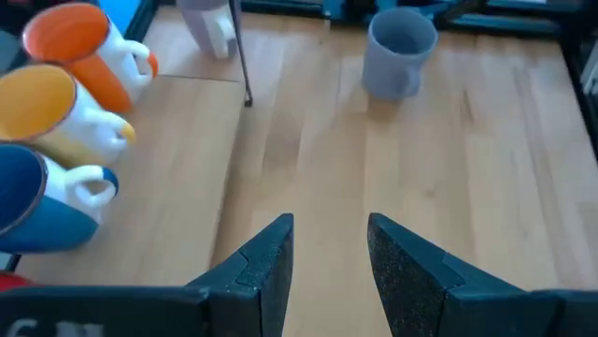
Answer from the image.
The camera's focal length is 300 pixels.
To be aimed dead at the bluish-grey mug near (x=402, y=32), I should move in my camera view up.
In the pointing direction, the distance still to close between the jaws and the blue mug near (x=50, y=209) is one hundred twenty-nine millimetres.
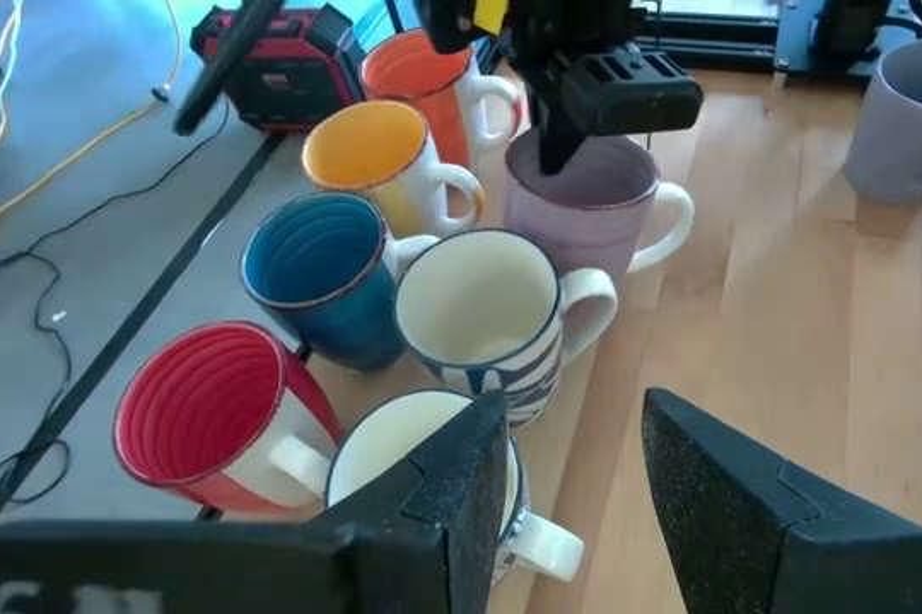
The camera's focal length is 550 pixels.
To be aimed dead at the red mug near (x=227, y=410), I should move in my camera view down.
In the pointing direction, the distance still to close between the jaws and the blue mug near (x=325, y=261) is two hundred fifty-one millimetres.
